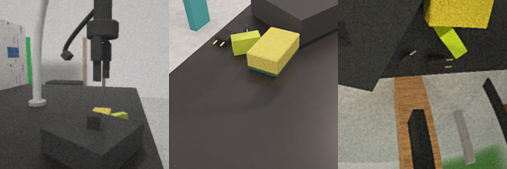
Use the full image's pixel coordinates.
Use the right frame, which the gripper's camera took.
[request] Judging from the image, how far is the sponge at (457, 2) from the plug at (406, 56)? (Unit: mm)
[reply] It's about 134 millimetres.
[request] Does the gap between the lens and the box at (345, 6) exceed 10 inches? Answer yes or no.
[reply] no
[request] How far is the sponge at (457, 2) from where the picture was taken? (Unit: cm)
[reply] That's 19.8 centimetres.
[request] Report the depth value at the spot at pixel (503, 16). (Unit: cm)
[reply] 27.5 centimetres, roughly.
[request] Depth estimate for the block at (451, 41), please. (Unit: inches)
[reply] The depth is 9.8 inches.
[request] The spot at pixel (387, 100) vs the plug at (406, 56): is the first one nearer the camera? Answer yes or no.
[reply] no
